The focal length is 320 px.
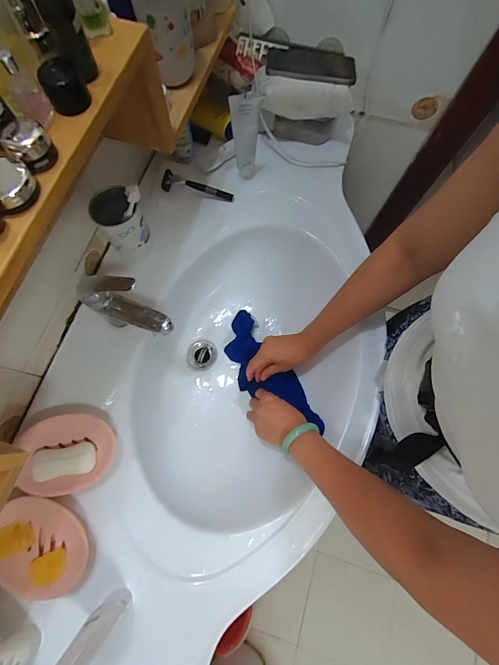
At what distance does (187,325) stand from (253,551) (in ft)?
1.393

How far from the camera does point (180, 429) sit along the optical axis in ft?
2.041

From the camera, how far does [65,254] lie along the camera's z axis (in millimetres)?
494

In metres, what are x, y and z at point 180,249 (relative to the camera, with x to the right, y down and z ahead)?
(-0.147, -0.174, 0.659)

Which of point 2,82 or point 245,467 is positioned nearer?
point 2,82

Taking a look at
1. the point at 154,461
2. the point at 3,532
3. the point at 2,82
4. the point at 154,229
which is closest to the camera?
the point at 2,82

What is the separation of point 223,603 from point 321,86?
854mm

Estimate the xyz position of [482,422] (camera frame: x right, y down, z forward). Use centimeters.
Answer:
(17.0, 6.6, 24.5)

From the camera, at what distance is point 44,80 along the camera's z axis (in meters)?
0.269

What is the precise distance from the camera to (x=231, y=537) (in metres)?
0.497

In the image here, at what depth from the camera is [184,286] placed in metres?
0.660

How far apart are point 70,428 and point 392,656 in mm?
1534

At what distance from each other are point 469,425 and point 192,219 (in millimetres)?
576

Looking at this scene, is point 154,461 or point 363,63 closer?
point 154,461

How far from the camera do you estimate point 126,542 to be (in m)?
0.479

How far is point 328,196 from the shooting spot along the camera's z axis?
701 millimetres

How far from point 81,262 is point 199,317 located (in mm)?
254

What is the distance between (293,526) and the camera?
1.671ft

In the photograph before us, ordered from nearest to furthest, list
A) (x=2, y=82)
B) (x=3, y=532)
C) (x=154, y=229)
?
(x=2, y=82) < (x=3, y=532) < (x=154, y=229)

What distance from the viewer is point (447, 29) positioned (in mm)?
568

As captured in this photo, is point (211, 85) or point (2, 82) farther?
point (211, 85)

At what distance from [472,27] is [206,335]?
740mm

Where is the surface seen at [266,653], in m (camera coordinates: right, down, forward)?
(0.057, 1.169, 1.187)
